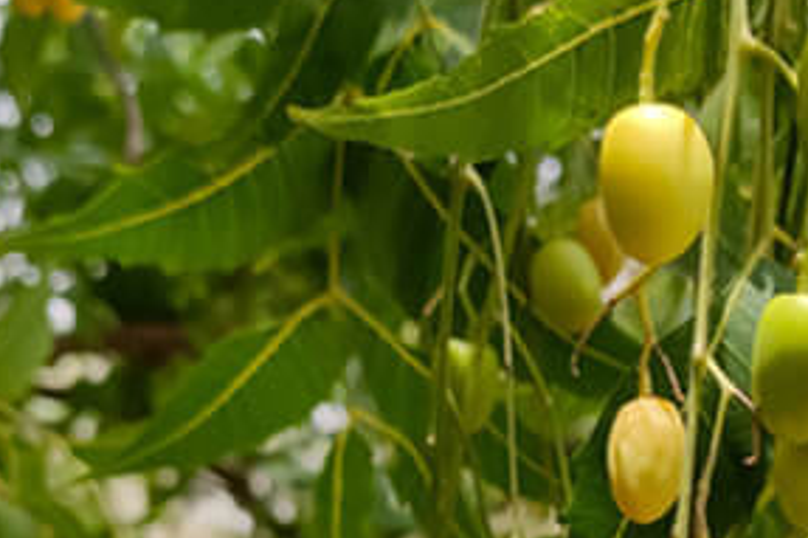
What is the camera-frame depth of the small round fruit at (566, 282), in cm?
39.1
